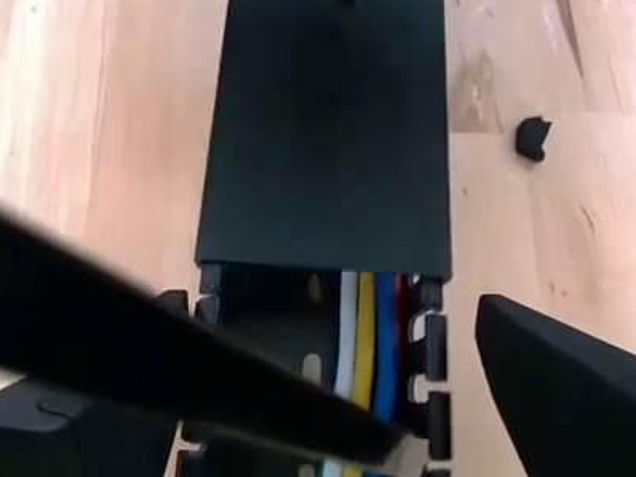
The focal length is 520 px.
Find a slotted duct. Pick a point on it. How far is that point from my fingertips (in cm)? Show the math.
Where the fingertips would meet: pixel (343, 323), depth ≈ 11.0 cm
Slotted duct: pixel (323, 116), depth ≈ 10.4 cm
Forward = object depth − fingertip depth = 10.4 − 11.0 = -0.6 cm
Right of the fingertips ≈ -0.4 cm
Down from the fingertips ≈ -4.3 cm
Total distance = √(forward² + right² + down²) = √((-0.6)² + (-0.4)² + (-4.3)²) = 4.4 cm
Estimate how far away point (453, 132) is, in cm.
16.5
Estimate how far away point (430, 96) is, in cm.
10.7
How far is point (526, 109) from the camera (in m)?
0.169
